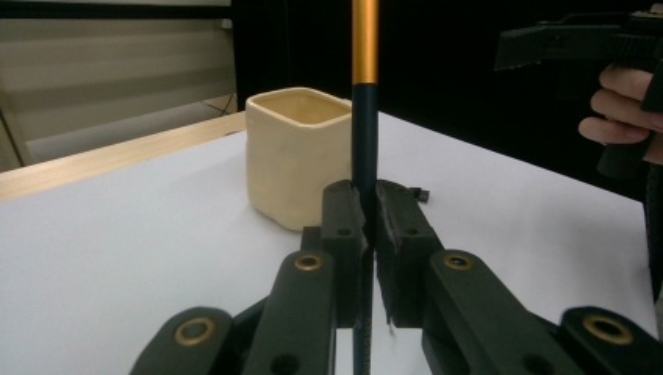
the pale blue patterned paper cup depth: not in the image
farthest of the spot at column 57, row 42 and the spot at column 341, row 163: the spot at column 57, row 42
straight-line distance the spot at column 85, row 282 to the cup at column 293, row 157: 6.9 inches
